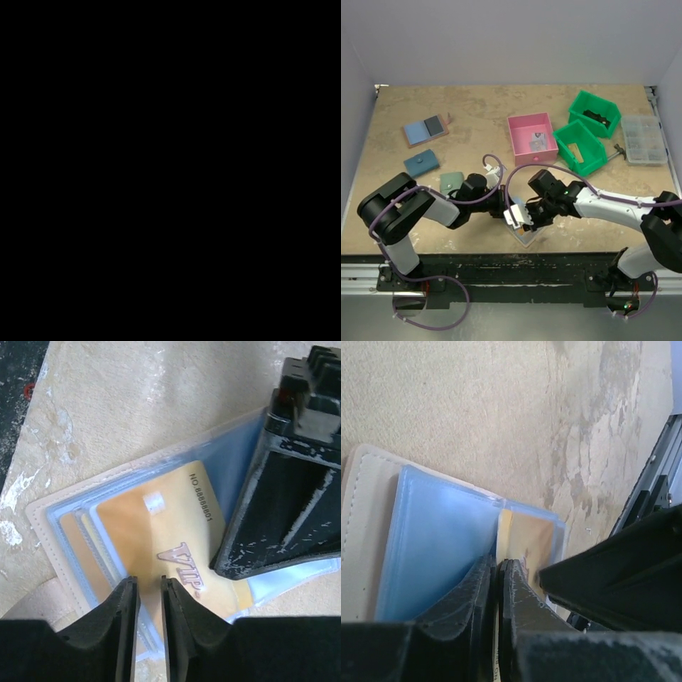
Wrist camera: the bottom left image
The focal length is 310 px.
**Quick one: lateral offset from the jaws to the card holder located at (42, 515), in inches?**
2.2 inches left

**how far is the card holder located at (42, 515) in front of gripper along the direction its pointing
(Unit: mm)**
36 millimetres

